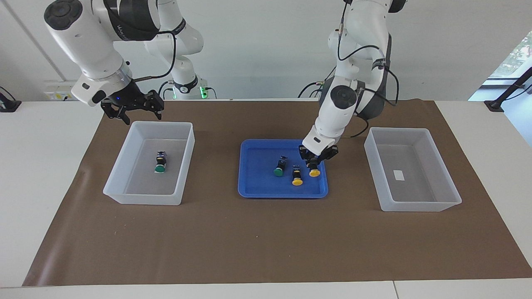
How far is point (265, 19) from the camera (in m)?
1.56
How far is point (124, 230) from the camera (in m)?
0.86
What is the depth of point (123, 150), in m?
0.95
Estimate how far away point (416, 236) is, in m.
0.87
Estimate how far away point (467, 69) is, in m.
1.93
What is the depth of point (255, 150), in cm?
107.1
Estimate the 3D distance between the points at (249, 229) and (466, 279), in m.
0.70
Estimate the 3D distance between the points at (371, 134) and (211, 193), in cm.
66.3
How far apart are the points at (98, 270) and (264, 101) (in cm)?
91.6
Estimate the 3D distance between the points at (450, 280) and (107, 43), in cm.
112.8
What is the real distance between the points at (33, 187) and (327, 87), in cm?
110.6
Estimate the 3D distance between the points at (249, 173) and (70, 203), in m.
0.65
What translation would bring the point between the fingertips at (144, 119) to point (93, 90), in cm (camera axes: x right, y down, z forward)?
-1.0, -3.9, -20.8
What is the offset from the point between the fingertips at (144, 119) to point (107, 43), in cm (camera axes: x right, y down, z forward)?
4.1, -12.5, -24.5
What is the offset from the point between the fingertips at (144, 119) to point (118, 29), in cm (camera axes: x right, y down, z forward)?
5.1, -16.4, -22.3
